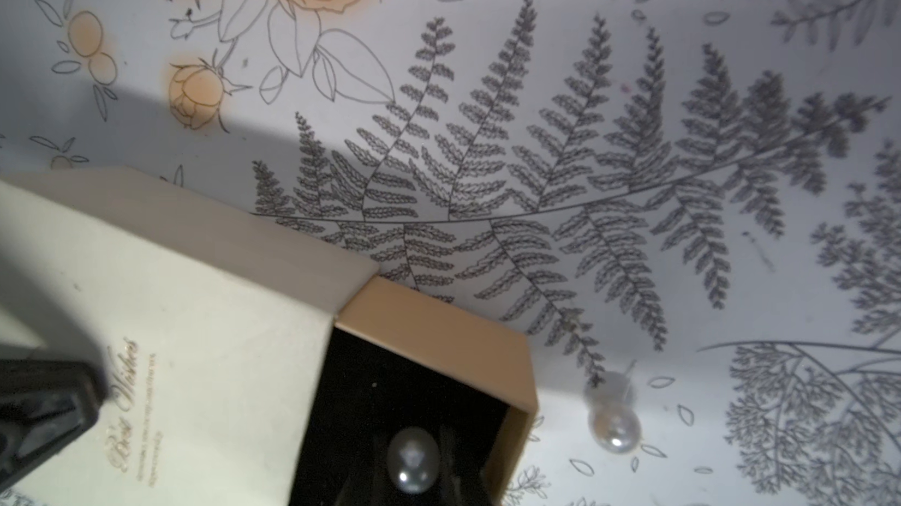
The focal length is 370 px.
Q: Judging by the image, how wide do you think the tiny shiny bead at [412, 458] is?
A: about 1.1 cm
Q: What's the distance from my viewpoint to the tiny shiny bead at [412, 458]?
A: about 7.7 cm
